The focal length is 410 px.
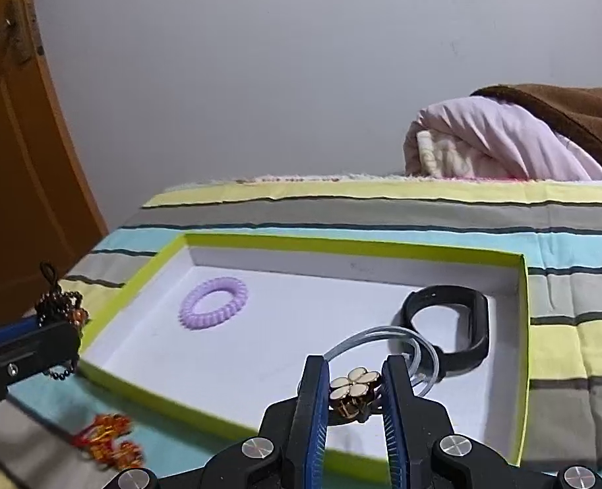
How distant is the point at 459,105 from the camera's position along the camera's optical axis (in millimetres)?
627

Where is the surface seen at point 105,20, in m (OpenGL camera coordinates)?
(-0.658, 0.733, -1.071)

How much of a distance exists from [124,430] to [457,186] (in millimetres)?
360

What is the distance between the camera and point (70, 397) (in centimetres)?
25.2

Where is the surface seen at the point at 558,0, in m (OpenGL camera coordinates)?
(0.940, 0.966, -1.110)

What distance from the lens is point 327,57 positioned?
1.22 meters

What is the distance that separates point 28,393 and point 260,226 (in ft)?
0.88

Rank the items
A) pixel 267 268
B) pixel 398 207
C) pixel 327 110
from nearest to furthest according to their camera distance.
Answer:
pixel 267 268 < pixel 398 207 < pixel 327 110

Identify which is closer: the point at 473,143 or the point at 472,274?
the point at 472,274

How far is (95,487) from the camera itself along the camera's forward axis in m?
0.19

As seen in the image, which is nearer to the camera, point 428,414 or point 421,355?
point 428,414

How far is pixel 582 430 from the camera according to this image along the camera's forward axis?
0.494ft

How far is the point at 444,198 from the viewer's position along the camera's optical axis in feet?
1.22

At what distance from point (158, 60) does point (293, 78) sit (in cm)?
45.0

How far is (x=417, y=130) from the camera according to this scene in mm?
732

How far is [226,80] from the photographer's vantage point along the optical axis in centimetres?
122.7

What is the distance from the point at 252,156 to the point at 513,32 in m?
1.05

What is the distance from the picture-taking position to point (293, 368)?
23.7 cm

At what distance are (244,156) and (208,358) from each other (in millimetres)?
1179

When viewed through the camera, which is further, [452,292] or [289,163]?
[289,163]

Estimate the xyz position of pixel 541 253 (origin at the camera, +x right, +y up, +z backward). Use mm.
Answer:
(183, -5, -272)

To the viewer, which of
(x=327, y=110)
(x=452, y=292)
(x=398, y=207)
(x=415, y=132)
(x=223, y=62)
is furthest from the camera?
(x=327, y=110)

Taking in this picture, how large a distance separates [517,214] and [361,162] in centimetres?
112.9
